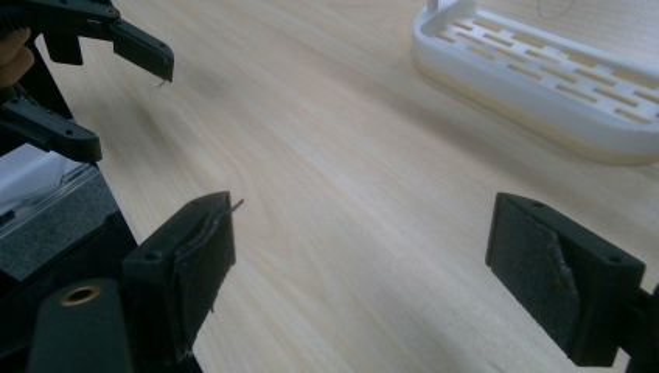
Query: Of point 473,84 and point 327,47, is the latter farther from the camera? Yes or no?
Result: yes
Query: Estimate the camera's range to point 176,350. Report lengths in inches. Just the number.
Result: 2.6
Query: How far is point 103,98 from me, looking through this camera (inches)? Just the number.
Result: 11.6
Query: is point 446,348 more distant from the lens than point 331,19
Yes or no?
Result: no
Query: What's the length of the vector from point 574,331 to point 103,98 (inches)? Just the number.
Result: 13.9
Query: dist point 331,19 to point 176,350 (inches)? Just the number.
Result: 11.7
